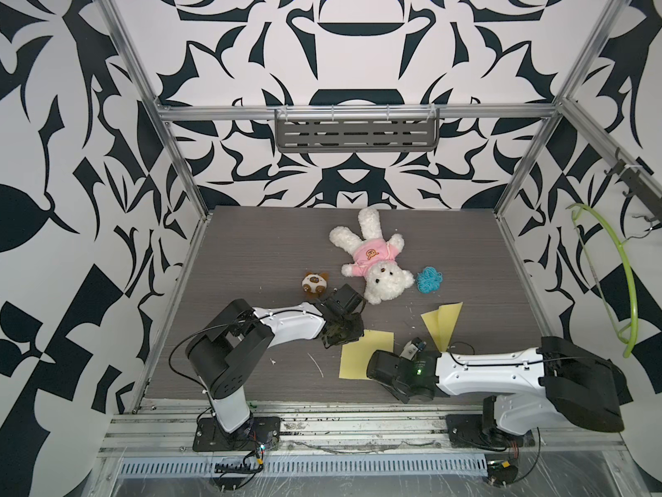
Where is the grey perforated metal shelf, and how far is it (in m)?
(329, 129), 0.947 m
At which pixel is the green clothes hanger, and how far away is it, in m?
(619, 335), 0.689 m
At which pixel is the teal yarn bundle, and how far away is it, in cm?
(429, 281), 100.0 cm
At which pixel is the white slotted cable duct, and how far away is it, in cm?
(379, 464), 71.7 cm
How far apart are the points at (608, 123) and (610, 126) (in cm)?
0.9
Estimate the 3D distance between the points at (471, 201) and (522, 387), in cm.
90.5
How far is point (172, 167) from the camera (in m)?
1.060
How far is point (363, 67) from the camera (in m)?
0.863
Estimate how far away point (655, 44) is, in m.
0.676
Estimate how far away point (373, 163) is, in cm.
111.1
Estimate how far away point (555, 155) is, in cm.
99.1
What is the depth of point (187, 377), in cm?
49.0
